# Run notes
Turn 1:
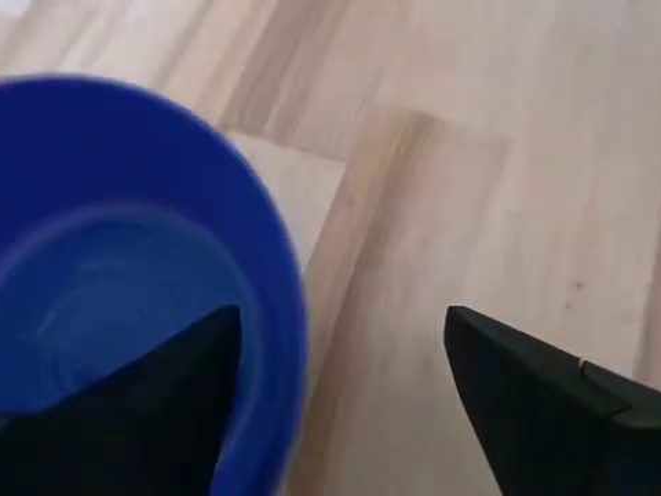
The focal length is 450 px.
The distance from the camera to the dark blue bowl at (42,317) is 12.6 cm.
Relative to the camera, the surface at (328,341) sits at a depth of 12.8 cm.
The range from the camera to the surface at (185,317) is 12.8 cm.
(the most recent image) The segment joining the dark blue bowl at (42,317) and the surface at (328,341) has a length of 8.5 cm.
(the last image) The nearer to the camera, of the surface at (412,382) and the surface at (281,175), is the surface at (412,382).
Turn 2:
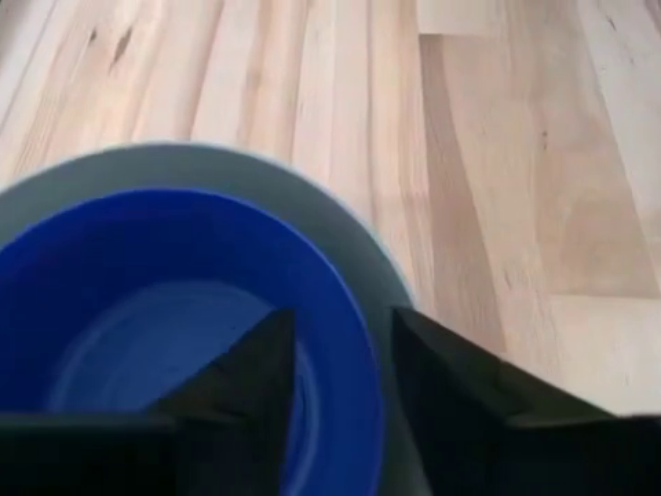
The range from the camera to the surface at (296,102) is 24.6 cm.
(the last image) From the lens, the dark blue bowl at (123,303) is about 17.2 cm away.
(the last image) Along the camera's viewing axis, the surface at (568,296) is 19.6 cm out.
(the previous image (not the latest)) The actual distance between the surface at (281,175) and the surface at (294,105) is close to 2.7 cm.
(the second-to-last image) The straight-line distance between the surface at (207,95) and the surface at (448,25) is 9.1 cm.
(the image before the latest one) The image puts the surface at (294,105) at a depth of 15.4 cm.
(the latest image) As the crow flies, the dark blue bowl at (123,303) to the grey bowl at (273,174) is 7.9 cm.
